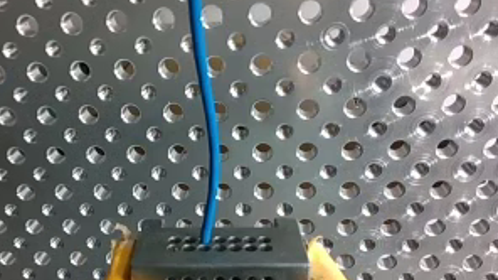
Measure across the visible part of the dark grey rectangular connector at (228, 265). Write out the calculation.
Physical size ≈ 4.1 cm
Endpoints: (132, 265), (308, 265)
Apparent size = 308 − 132 = 176 px
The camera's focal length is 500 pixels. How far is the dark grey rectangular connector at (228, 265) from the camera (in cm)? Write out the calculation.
Depth = focal length × physical size / apparent size = 500 × 4.1 / 176 = 11.6 cm
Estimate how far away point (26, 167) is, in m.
0.251
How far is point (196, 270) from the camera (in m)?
0.116
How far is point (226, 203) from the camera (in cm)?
24.9
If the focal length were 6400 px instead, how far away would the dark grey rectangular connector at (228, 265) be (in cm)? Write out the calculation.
Depth = focal length × physical size / apparent size = 6400 × 4.1 / 176 = 149.1 cm
